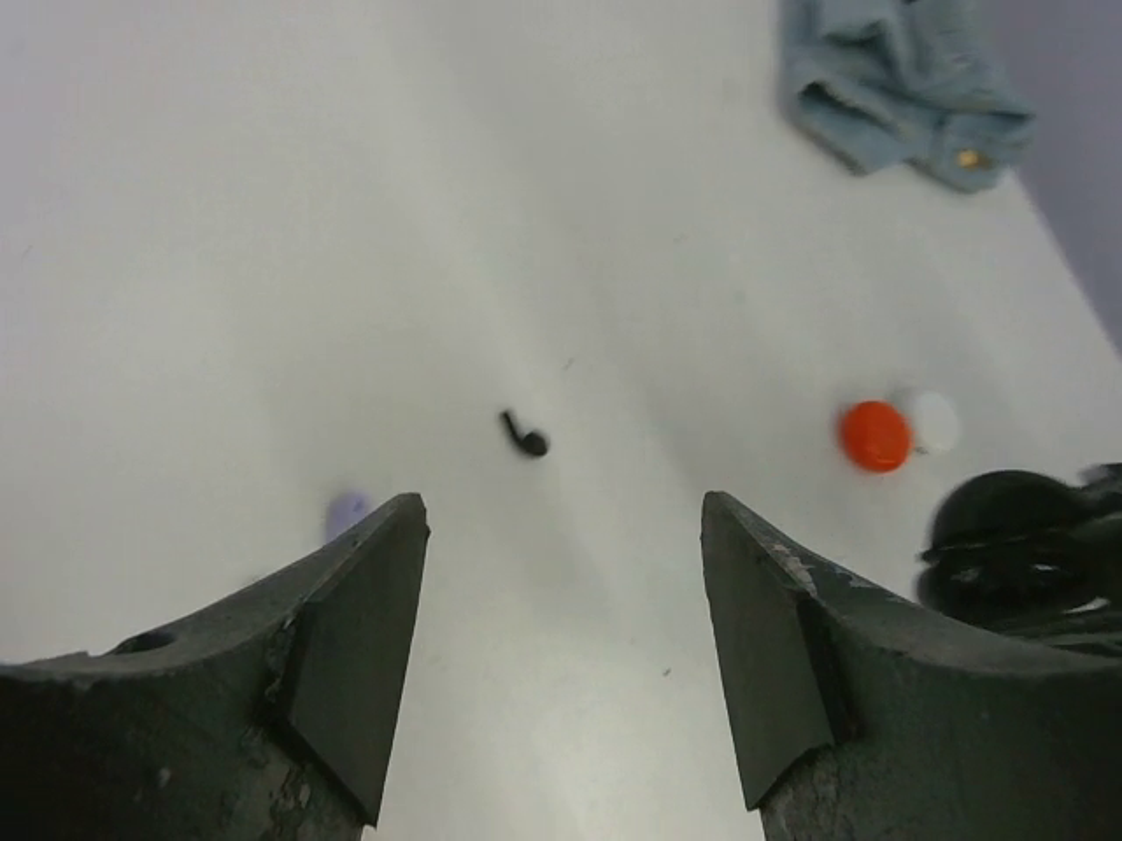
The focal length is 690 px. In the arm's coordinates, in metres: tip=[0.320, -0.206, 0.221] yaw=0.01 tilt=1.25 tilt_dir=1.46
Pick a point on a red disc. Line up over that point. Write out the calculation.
Red disc: pixel (873, 433)
Spot straight below the gripper: (418, 595)
Error right in the picture ≈ 0.281 m
Error up in the picture ≈ 0.107 m
Picture right, in the arm's axes = (cos(yaw), sin(yaw)) = (cos(0.01), sin(0.01)) = (1.000, 0.010)
Picture up, in the arm's axes = (-sin(yaw), cos(yaw)) = (-0.010, 1.000)
Move = error right * picture right + error up * picture up = 0.281 * (1.000, 0.010) + 0.107 * (-0.010, 1.000) = (0.280, 0.110) m
Goal = tip + move = (0.320, -0.206) + (0.280, 0.110) = (0.600, -0.096) m
Length of the move = sqrt(0.280^2 + 0.110^2) = 0.301 m
Lined up before moving (within 0.02 m)? 0.301 >= 0.02, so no
